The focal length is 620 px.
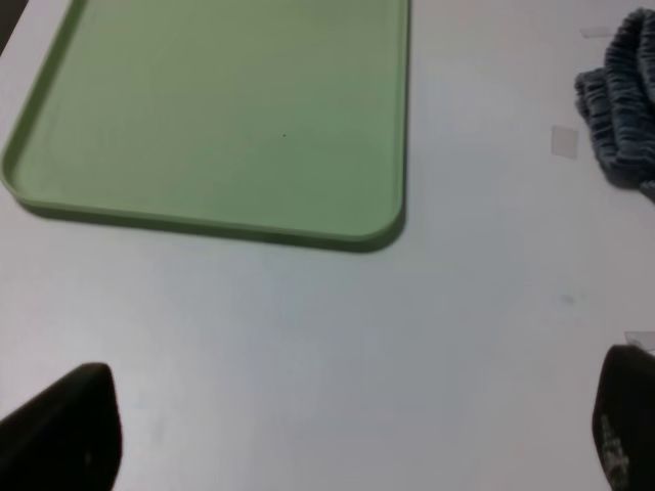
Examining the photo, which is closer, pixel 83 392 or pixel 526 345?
pixel 83 392

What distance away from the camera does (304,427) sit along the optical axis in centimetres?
32.8

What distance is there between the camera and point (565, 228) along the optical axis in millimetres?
396

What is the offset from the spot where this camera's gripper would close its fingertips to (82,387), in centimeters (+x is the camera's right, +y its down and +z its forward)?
(-4.8, -0.6, -1.2)

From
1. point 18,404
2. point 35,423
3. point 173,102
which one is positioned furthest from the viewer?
point 173,102

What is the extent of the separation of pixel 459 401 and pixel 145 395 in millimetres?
168

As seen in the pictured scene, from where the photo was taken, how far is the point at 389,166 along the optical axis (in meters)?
0.415

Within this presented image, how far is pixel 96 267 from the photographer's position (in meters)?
0.374

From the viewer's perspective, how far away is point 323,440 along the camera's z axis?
32.5cm

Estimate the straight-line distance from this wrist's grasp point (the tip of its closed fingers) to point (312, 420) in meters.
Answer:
0.215

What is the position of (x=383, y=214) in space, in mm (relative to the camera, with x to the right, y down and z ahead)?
(32, -22, 394)

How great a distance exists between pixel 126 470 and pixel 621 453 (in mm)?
263

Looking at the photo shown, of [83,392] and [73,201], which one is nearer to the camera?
[83,392]

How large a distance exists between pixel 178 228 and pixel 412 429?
0.615ft

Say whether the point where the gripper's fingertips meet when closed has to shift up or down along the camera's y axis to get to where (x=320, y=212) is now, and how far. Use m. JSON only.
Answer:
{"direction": "up", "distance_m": 0.054}

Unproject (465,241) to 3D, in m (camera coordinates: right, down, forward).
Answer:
(0.083, -0.005, 0.390)

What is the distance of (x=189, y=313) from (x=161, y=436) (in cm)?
7.1

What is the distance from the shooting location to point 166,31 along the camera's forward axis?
47.3cm

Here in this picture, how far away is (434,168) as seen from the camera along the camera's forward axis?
1.374 ft

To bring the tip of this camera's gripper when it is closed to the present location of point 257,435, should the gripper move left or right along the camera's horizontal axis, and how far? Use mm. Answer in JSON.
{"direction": "left", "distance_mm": 42}

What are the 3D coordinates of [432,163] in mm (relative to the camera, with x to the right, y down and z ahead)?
(68, -58, 421)

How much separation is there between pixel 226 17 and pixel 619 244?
0.328 m

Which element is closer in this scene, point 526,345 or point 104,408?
point 104,408

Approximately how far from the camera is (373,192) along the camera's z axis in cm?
40.3

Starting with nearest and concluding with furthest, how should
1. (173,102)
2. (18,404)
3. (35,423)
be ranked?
(35,423)
(18,404)
(173,102)

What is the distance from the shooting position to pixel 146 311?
14.19 inches

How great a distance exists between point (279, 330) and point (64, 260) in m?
0.138
